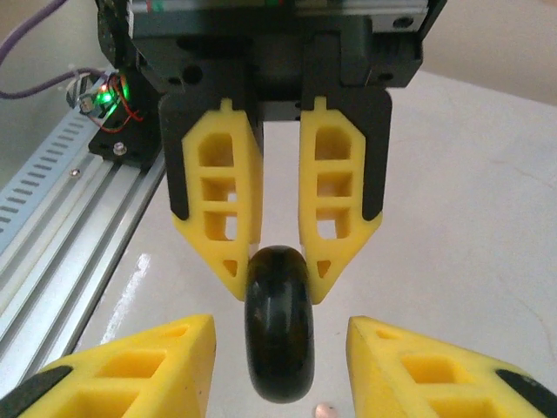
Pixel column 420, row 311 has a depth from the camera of 0.322 meters.
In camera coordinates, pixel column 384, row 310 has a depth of 0.317 meters.
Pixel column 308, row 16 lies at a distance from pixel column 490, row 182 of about 0.435 meters.
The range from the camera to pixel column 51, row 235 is 0.308 meters.
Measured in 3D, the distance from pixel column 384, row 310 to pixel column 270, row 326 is 0.260 meters.
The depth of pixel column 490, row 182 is 0.438 meters.
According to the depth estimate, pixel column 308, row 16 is 0.096 meters from the camera.
